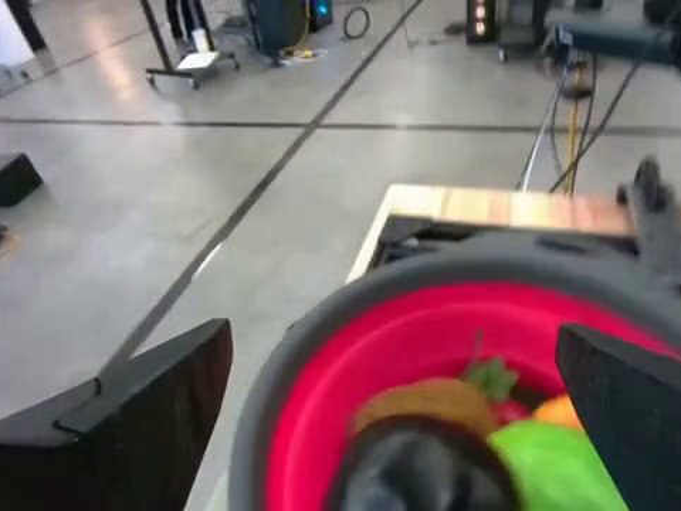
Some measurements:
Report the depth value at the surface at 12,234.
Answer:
2.4 metres
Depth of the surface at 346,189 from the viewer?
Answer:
2.3 metres
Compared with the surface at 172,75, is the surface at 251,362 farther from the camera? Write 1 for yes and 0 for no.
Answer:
0
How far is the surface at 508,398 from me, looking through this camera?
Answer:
0.2 metres
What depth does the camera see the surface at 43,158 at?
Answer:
3.1 metres
